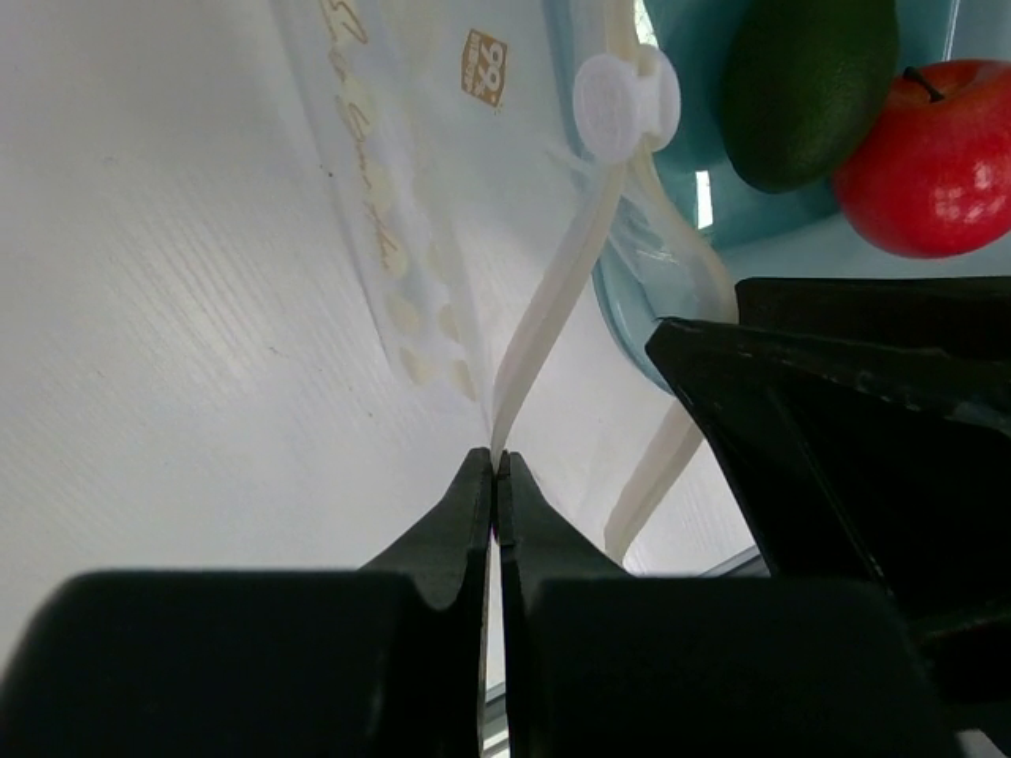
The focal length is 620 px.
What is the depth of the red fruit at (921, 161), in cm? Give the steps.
Actual span ≈ 7.8 cm
Endpoints: (921, 68), (921, 258)
Apparent span = 258 - 68 = 190 px
Distance = focal length × actual span / apparent span = 620 × 7.8 / 190 = 25.5 cm
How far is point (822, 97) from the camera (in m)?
0.220
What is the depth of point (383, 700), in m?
0.030
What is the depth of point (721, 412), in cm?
14.4
